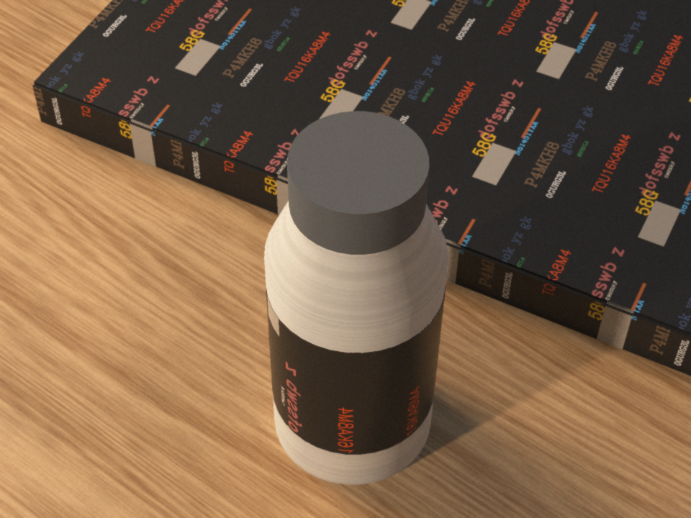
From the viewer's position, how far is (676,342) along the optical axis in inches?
14.04

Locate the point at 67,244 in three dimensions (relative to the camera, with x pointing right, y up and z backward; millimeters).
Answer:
(-83, 4, -392)

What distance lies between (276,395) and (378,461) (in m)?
0.031

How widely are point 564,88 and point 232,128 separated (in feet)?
0.343

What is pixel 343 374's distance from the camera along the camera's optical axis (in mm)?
303

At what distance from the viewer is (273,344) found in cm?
31.5

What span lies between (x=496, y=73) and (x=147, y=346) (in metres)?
0.141

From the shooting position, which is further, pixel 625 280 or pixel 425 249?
pixel 625 280

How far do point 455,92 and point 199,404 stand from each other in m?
0.129

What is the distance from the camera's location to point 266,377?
1.189ft

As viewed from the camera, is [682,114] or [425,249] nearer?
[425,249]

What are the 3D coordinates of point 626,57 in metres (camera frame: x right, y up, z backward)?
(0.090, 0.065, -0.422)

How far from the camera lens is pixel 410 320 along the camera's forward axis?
0.293 meters

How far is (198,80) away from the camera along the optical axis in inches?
16.27

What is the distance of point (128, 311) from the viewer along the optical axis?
0.376 metres

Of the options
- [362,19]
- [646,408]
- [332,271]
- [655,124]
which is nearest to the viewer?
[332,271]

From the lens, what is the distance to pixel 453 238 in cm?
37.3
